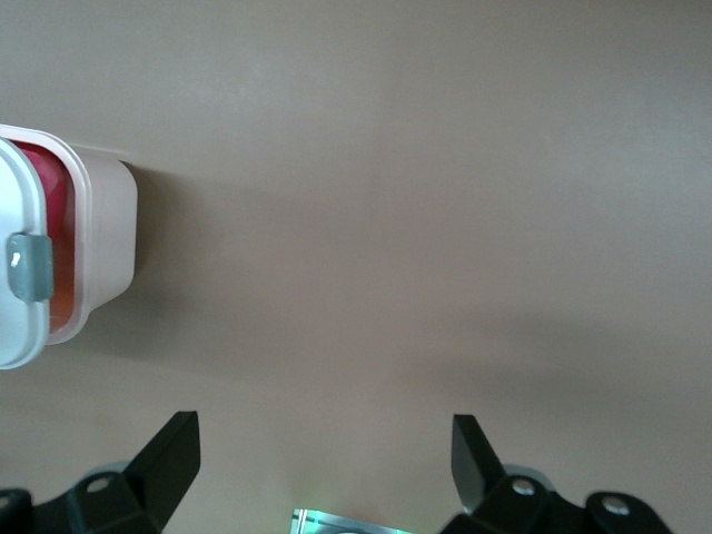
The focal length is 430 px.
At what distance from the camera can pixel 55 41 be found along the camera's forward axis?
55.2cm

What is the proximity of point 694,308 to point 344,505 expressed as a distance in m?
0.569

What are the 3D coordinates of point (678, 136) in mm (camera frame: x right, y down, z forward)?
(385, -160, 514)

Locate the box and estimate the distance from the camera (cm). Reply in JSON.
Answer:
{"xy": [107, 234], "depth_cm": 50.2}

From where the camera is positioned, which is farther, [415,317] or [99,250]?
[415,317]

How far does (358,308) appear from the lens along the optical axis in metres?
0.595

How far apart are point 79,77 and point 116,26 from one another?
8.3cm

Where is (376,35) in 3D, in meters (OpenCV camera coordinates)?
(0.021, -0.283, 0.518)

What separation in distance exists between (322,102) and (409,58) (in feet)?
0.393

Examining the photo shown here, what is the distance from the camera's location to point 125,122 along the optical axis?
1.859ft

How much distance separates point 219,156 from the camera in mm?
566

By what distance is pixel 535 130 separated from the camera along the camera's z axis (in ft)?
1.726

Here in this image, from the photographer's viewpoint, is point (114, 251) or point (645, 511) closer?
point (645, 511)

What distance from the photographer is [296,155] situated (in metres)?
0.557

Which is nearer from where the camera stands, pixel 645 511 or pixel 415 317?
pixel 645 511

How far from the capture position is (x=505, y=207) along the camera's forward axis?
54.9cm

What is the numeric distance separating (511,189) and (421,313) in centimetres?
19.9

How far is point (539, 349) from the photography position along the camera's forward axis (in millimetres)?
586
